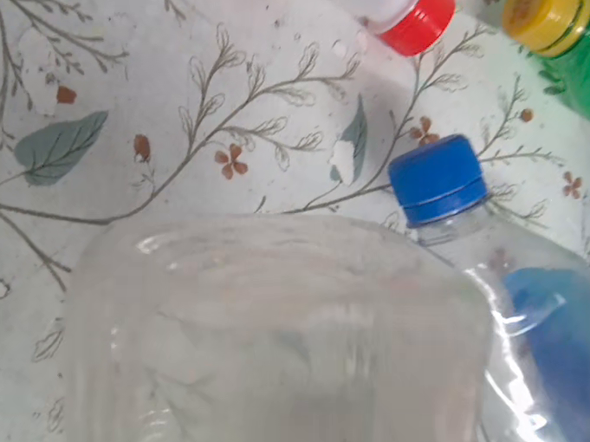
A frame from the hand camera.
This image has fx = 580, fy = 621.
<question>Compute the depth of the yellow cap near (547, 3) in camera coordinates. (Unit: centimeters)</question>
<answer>21.9 cm.</answer>
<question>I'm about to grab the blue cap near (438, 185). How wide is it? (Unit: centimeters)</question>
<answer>2.9 cm.</answer>
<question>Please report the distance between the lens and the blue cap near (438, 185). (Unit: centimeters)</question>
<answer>19.1 cm.</answer>
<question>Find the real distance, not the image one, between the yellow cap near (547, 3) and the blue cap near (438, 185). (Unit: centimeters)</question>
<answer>8.5 cm.</answer>
